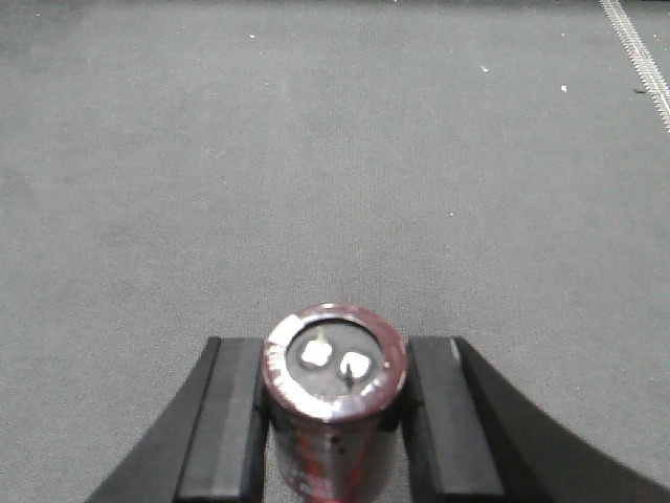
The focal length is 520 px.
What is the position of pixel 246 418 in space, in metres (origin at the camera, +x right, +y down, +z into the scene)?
(-0.015, 0.031, 0.088)

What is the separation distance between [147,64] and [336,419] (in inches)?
27.55

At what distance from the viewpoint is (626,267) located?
19.05 inches

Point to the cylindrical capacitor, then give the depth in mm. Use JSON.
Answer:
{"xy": [332, 367], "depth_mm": 99}

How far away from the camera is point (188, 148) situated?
1.929ft

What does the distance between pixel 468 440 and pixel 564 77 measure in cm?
68.8

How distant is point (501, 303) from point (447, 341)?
0.375 m

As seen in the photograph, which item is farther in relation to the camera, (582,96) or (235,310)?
(582,96)

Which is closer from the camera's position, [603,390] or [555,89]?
[603,390]

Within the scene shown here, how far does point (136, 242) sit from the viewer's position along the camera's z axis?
50.0 centimetres

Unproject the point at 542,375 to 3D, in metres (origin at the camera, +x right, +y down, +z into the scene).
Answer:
(0.167, 0.113, 0.418)

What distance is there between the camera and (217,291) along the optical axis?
1.531 ft

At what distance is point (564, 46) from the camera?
71.1 cm

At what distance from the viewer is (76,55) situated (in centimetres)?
70.7

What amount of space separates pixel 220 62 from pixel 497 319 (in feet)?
1.606

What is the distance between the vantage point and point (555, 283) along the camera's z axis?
0.473 meters

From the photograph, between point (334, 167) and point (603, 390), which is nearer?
point (603, 390)

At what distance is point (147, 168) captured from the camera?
0.566m
